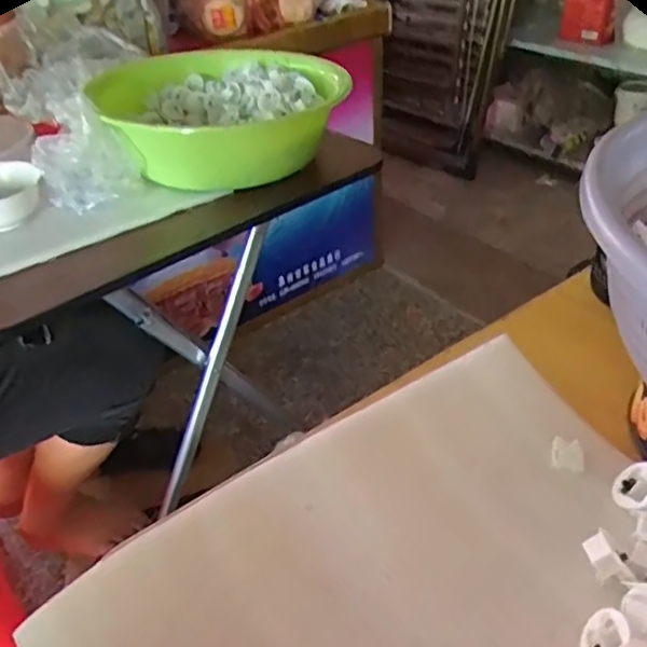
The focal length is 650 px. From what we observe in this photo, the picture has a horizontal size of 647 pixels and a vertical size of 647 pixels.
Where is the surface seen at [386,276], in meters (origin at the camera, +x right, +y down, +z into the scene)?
(0.171, -0.127, 1.757)

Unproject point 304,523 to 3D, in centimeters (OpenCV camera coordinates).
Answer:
(-1.1, 12.1, 39.1)

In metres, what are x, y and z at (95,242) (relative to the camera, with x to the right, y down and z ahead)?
(-0.262, -0.094, 0.744)

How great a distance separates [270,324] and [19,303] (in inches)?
39.17

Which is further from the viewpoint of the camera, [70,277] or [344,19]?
[344,19]

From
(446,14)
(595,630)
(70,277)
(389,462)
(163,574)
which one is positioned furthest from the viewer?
(446,14)

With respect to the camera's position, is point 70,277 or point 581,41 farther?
point 581,41

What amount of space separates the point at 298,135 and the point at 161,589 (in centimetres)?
60.0

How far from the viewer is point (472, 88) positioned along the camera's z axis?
2.203 metres

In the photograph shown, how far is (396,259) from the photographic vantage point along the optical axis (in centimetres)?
185.6

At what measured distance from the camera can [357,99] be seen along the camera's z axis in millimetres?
1527

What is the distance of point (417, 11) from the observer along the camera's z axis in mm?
2403

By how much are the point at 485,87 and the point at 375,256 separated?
2.740ft

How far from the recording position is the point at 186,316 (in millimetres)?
1555

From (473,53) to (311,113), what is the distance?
1.565 metres

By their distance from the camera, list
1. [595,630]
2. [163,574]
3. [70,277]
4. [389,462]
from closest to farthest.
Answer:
1. [595,630]
2. [163,574]
3. [389,462]
4. [70,277]

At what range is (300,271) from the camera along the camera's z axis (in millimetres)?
1714

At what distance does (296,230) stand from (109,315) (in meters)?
0.771

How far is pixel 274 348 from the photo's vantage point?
166.7cm

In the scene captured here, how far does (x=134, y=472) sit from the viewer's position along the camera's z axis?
56.26 inches

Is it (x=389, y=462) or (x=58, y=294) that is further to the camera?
(x=58, y=294)

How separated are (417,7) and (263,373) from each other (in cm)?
158.0

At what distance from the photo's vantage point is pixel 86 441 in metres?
0.933
